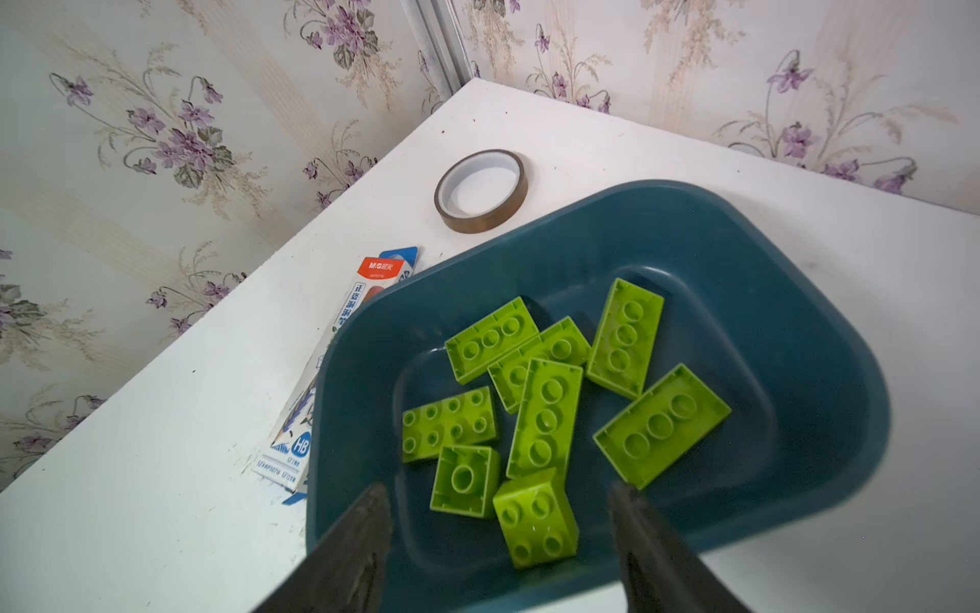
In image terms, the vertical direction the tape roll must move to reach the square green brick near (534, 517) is down.
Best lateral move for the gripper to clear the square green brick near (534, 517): left.
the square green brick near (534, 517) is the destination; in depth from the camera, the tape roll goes closer
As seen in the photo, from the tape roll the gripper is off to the right.
